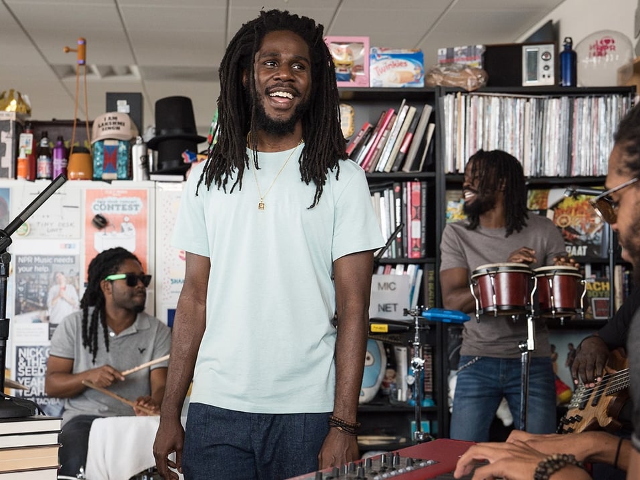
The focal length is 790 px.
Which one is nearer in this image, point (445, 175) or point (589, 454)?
point (589, 454)

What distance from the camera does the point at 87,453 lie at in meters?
3.16

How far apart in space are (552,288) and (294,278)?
5.19 feet

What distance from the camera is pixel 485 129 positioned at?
391 centimetres

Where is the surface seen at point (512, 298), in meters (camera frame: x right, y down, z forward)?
(0.71, 0.22, 2.93)

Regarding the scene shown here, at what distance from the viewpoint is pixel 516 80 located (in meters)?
4.08

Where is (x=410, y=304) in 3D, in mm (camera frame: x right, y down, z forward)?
(444, 316, 3892)

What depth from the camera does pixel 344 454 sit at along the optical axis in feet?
5.32

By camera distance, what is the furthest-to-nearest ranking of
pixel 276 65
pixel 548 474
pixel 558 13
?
pixel 558 13 > pixel 276 65 > pixel 548 474

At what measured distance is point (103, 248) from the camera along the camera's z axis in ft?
13.3

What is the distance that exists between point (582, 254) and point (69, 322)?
252 cm

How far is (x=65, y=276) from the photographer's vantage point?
13.1ft

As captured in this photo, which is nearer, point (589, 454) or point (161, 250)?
point (589, 454)

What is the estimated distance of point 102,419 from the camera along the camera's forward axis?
120 inches

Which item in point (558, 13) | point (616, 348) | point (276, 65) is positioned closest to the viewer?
point (276, 65)

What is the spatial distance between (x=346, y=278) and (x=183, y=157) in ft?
8.19

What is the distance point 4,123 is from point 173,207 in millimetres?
966

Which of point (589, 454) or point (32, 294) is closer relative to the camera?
point (589, 454)

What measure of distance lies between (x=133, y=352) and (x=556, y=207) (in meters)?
2.20

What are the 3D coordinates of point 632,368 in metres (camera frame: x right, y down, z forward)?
(0.38, 0.16, 0.97)

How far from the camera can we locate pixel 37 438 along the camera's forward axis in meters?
1.47

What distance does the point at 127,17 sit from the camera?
534 centimetres

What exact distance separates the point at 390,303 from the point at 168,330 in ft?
3.53
